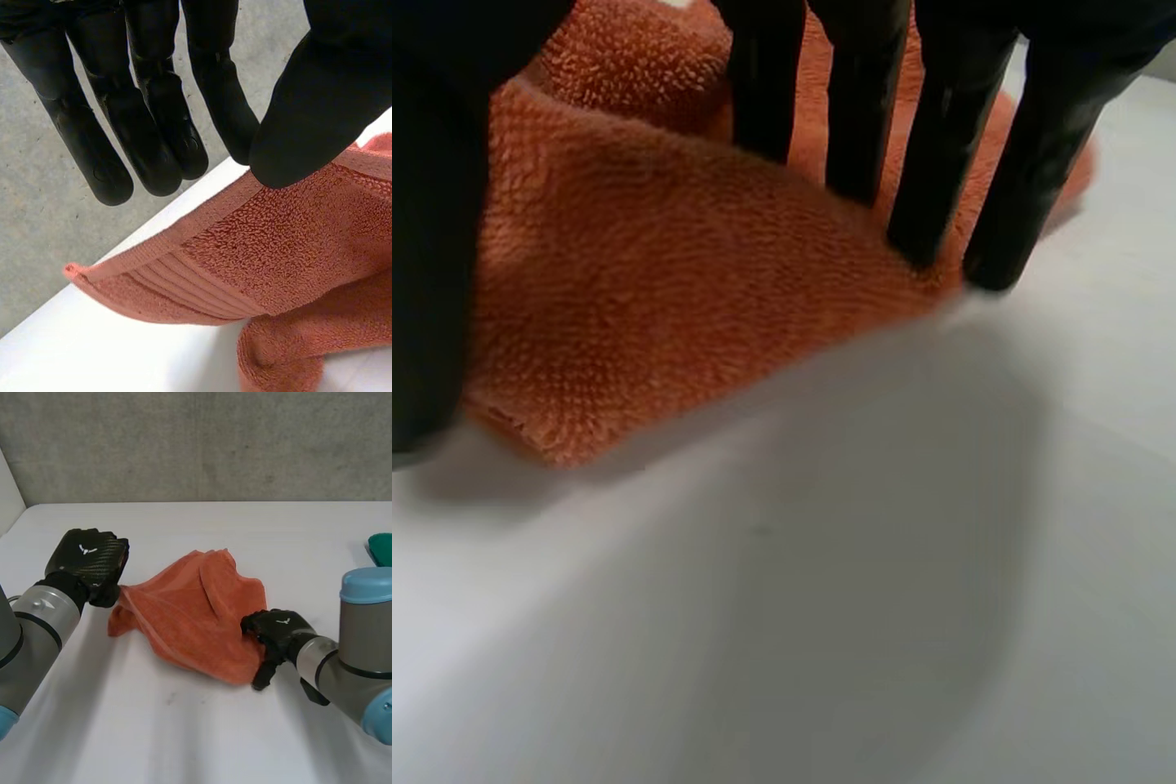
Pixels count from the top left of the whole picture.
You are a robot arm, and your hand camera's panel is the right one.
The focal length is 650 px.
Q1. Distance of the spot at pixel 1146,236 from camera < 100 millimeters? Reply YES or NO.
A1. NO

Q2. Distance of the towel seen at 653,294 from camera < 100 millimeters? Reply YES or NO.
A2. NO

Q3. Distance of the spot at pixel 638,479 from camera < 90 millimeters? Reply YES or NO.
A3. NO

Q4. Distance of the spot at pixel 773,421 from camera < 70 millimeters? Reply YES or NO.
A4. NO

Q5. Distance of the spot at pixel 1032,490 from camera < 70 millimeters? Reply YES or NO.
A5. NO

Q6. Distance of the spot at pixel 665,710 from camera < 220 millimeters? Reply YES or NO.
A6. YES

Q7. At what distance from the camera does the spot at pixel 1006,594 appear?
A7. The spot at pixel 1006,594 sits about 110 millimeters away.

